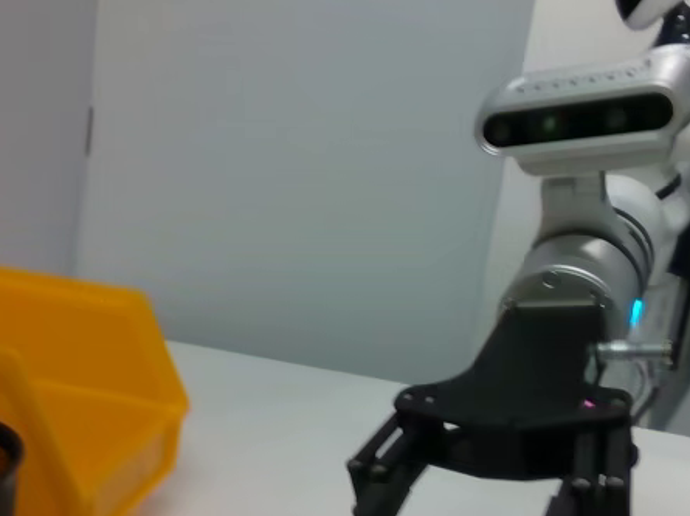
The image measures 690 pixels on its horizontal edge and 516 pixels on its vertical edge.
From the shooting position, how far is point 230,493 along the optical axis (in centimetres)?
56.0

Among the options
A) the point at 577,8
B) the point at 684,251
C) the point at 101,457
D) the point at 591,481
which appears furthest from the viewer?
the point at 577,8

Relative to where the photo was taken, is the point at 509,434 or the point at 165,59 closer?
the point at 509,434

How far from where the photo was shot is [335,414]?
0.725 metres

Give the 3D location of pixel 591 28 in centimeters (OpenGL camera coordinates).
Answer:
(63.3, 59.0, -249.0)

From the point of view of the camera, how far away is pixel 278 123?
2.900ft

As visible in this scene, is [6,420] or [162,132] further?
[162,132]

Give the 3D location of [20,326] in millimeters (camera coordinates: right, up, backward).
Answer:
(-181, -38, -525)

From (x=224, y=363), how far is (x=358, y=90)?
28.1 cm

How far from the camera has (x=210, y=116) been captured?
0.884 meters

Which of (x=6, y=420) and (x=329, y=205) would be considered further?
(x=329, y=205)

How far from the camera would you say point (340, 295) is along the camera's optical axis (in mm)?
911

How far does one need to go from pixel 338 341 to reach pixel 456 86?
26.7 centimetres

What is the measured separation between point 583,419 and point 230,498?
0.830ft

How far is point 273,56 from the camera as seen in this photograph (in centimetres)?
87.4

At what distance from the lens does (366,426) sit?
0.706 m

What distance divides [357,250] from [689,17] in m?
1.359

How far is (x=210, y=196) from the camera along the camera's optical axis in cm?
89.7

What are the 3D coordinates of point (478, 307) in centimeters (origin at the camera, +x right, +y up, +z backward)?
(12.9, -4.8, -92.0)

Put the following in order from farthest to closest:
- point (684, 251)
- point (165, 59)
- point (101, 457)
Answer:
1. point (684, 251)
2. point (165, 59)
3. point (101, 457)

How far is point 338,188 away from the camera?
35.19 inches

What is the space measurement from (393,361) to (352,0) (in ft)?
1.122

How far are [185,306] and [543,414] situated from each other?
58.2 cm
